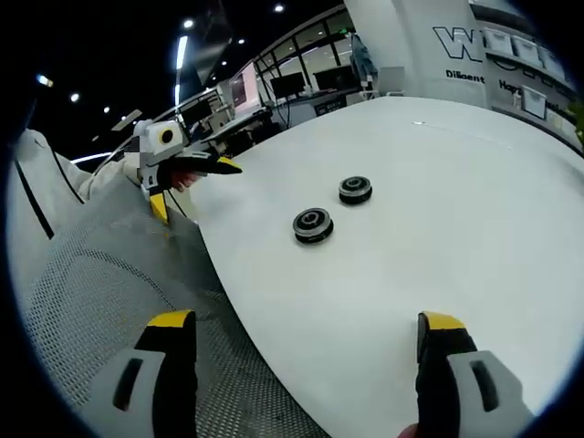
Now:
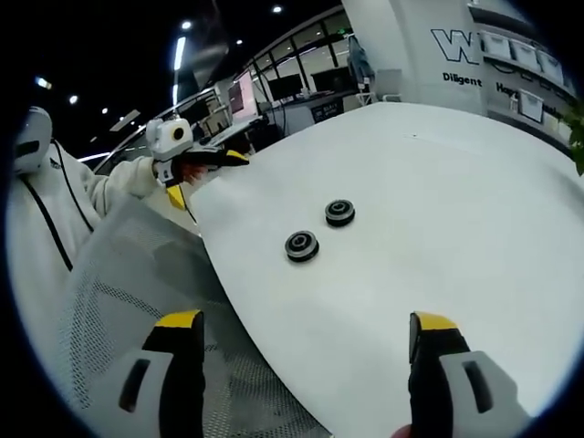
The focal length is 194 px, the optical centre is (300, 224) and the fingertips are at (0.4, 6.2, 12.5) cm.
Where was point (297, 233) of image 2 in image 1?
[308, 210]
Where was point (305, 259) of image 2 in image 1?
[315, 240]
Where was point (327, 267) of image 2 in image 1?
[342, 248]
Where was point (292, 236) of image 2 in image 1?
[302, 213]
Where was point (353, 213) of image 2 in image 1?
[370, 191]
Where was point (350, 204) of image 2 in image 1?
[367, 181]
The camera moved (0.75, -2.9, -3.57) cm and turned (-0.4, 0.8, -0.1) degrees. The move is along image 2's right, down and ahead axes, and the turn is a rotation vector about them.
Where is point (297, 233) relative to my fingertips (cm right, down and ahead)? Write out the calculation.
In image 1: (308, 210)
Lens distortion: small
Without the rotation = (308, 210) rotated by (0.4, -0.8, 0.1) degrees = (305, 209)
Shift in y = 209 - 233 = -24 px
Pixels from centre = 209 - 224 = -15 px
Depth = (focal length * move down - pixels from centre * move ahead) / shift = (194 * (-2.9) - (-15) * (-3.57)) / (-24) = (-562.6 - 53.55) / (-24) = -616.15 / (-24) = 25.7 cm
Right of the camera = (x - centre x) * depth / focal length = (297 - 300) * 25.7 / 194 = -0.4 cm
Down from the camera = (y - centre y) * depth / focal length = (233 - 224) * 25.7 / 194 = 1.2 cm
From the fingertips = (right, down, depth) - fingertips = (-0.4, 1.2, 25.7) - (0.4, 6.2, 12.5) = (-0.8, -5.0, 13.2) cm
Would closing now pinch that exact spot? no
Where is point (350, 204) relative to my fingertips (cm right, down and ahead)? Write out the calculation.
In image 1: (367, 181)
Lens distortion: too large to triangulate
Depth: about 27.5 cm
Right of the camera: about 7.4 cm
Down from the camera: about -2.9 cm
From the fingertips = (right, down, depth) - fingertips = (7.4, -2.9, 27.5) - (0.4, 6.2, 12.5) = (7.0, -9.1, 15.0) cm
Would closing now pinch that exact spot? no
